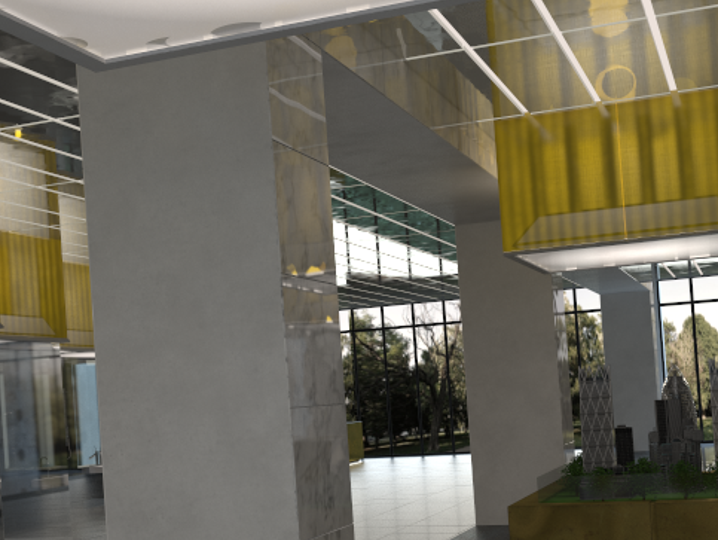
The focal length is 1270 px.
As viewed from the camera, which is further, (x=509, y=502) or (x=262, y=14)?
(x=509, y=502)

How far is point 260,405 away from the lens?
9.44 meters

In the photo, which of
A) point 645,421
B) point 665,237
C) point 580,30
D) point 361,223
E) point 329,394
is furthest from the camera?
point 645,421

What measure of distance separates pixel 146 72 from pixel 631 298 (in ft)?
119

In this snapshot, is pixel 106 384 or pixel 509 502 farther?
pixel 509 502

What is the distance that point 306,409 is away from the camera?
31.9ft

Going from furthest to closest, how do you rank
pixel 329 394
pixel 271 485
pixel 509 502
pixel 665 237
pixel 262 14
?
pixel 509 502 → pixel 665 237 → pixel 329 394 → pixel 271 485 → pixel 262 14

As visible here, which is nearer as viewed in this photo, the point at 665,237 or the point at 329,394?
the point at 329,394

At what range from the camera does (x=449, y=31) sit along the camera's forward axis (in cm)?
1292

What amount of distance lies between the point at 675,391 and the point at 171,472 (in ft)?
41.7

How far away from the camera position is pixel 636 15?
42.3 ft

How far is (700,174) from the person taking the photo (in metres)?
16.4

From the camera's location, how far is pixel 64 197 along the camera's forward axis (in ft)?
65.8

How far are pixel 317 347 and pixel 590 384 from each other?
391 inches

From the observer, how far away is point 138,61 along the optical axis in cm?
628

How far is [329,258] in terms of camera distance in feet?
34.9

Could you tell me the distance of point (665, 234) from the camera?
648 inches

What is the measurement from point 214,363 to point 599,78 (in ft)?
24.6

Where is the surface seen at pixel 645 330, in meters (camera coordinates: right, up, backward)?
(9.51, -2.12, -44.19)

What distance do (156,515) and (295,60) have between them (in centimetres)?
376

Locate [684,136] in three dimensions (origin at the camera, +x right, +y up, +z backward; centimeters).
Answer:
(396, 161, -1649)

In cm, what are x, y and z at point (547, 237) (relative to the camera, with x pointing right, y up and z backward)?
(239, 39, -1686)

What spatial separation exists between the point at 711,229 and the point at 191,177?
860cm
